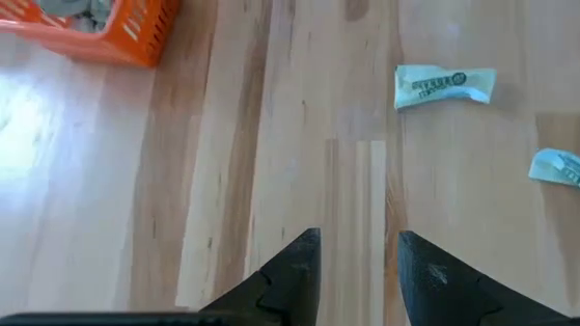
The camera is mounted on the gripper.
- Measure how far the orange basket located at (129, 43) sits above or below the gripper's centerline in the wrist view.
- up: 2.8 in
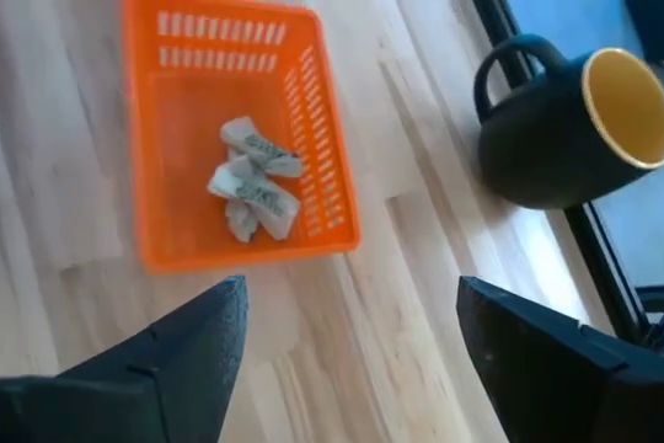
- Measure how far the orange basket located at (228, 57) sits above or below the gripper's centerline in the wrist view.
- up: 2.6 in
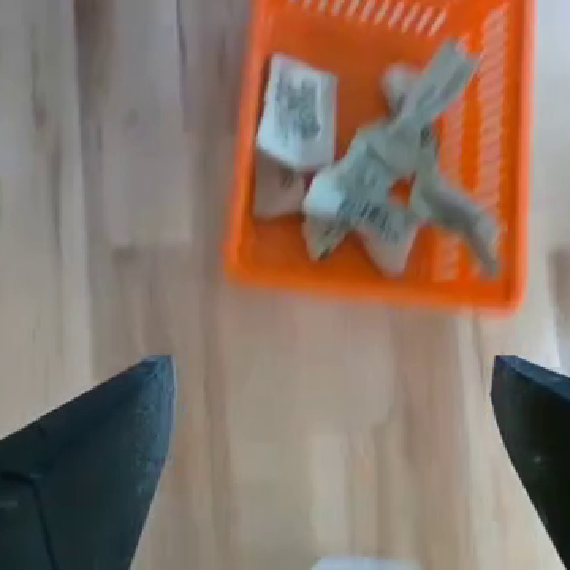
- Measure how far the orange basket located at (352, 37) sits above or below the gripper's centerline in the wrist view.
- up: 3.2 in
